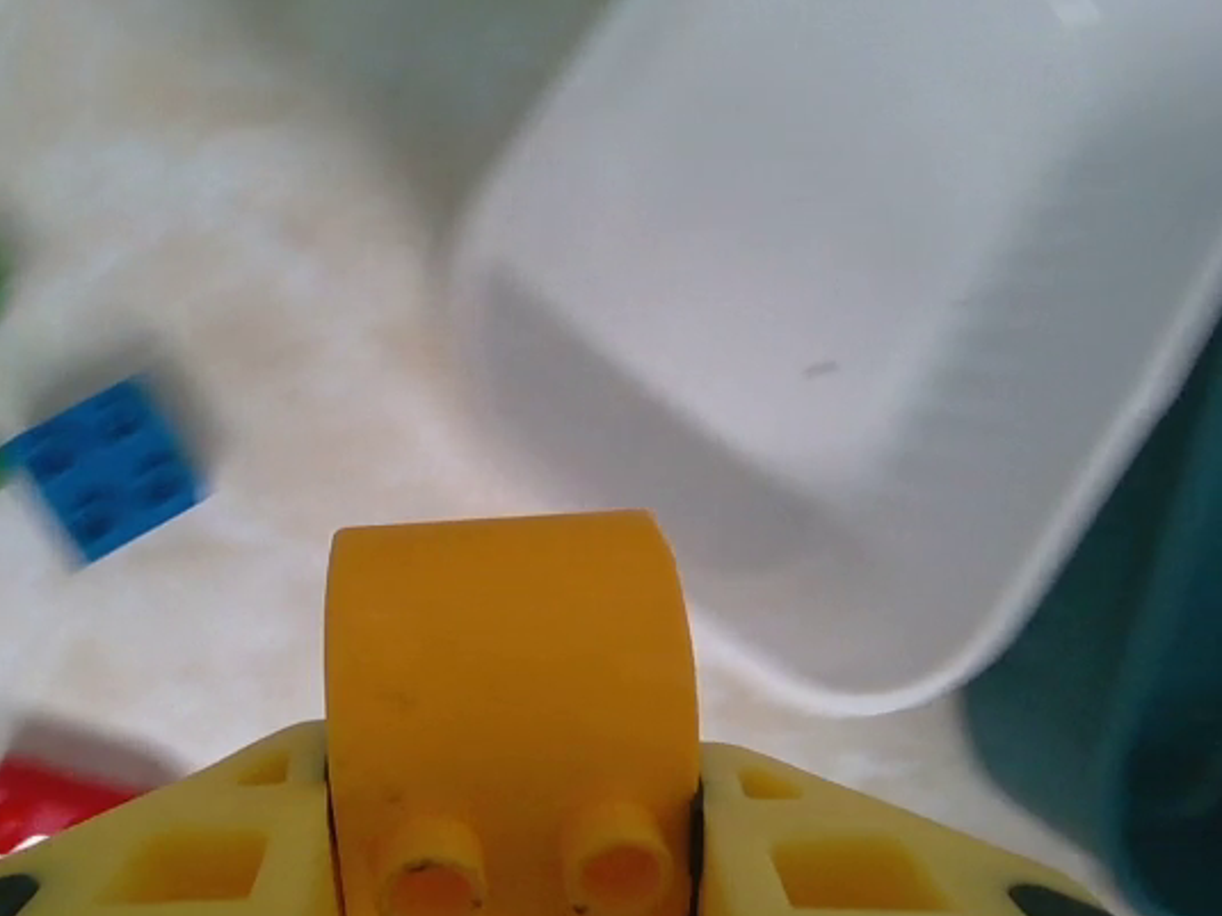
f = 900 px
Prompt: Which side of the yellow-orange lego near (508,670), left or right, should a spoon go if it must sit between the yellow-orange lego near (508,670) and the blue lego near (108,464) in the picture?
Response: left

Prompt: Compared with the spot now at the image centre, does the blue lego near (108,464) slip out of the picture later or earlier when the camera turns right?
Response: earlier

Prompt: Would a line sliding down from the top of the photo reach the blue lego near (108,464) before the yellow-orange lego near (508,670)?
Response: yes

